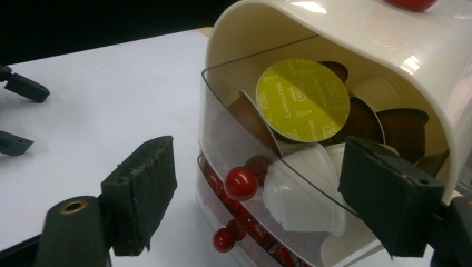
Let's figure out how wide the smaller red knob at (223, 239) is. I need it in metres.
0.017 meters
